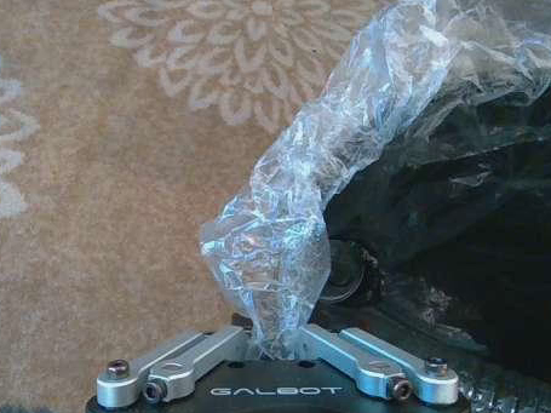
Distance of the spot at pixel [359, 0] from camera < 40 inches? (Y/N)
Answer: Y
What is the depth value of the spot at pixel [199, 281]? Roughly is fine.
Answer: 19 inches
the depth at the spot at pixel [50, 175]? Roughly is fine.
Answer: 19 inches
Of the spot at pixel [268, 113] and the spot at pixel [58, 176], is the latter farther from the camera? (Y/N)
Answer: N
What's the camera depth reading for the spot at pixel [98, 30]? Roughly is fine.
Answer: 24 inches
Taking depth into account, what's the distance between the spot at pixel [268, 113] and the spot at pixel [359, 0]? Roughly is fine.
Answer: 12 inches
